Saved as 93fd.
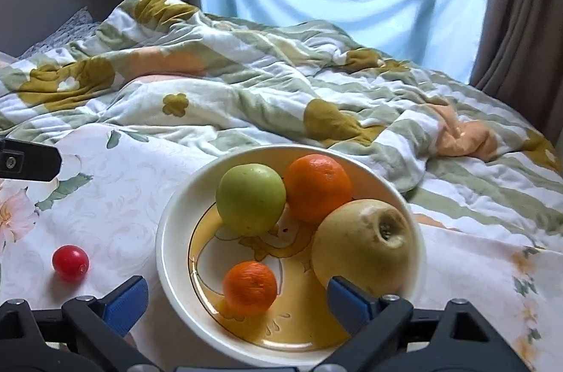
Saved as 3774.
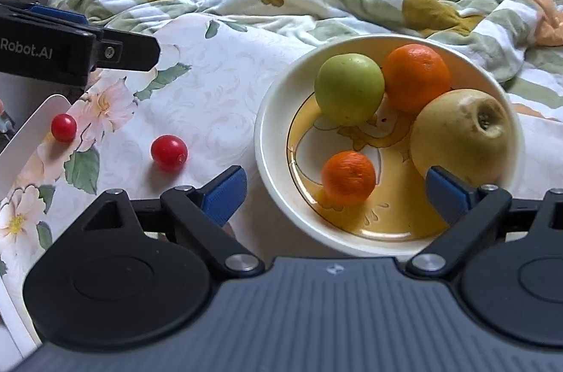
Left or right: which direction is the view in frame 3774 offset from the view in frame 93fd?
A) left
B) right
A
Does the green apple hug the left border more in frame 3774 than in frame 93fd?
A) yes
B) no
B
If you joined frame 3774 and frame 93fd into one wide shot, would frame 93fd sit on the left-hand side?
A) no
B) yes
A
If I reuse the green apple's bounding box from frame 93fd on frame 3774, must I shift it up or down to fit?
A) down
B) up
B
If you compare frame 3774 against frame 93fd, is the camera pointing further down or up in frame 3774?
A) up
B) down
B
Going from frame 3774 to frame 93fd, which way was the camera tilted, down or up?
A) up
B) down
A
